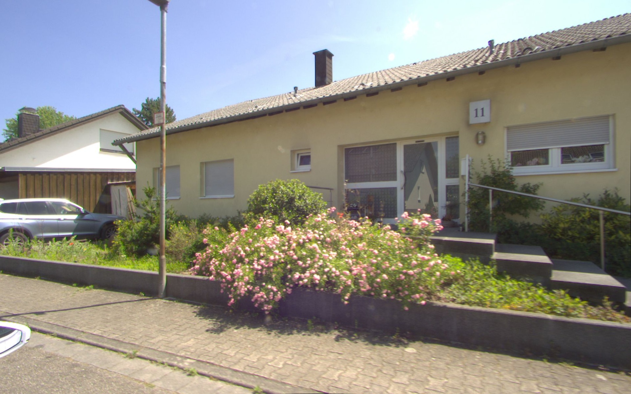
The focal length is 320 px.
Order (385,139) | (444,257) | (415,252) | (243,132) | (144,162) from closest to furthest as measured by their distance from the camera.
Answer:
(415,252) → (444,257) → (385,139) → (243,132) → (144,162)

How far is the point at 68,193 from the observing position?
547 inches

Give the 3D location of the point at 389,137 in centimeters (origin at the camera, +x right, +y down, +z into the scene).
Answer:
(177, -152, 776)

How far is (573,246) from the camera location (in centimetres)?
512

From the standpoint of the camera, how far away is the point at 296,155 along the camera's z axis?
945cm

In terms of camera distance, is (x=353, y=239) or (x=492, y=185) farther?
(x=492, y=185)

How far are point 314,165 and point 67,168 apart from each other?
1173cm

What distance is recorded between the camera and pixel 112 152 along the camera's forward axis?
1853 cm

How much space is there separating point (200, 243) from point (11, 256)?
4790mm

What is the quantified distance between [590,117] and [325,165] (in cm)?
552

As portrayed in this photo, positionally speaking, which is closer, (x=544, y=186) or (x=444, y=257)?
(x=444, y=257)

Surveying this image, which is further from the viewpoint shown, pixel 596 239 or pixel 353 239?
pixel 596 239

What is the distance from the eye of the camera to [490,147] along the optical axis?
6646 millimetres

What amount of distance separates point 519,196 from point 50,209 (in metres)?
13.6

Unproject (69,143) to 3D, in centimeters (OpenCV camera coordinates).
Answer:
(-1279, -298, 1674)

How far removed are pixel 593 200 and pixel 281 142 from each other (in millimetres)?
7215

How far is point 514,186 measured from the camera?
619 centimetres

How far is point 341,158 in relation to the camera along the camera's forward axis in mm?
8642

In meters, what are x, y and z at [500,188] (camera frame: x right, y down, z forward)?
(3.51, -0.27, 6.14)

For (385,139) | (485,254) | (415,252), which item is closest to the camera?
(415,252)

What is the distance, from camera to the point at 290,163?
30.5ft

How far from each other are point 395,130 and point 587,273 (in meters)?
4.66

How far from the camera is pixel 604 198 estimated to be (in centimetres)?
572
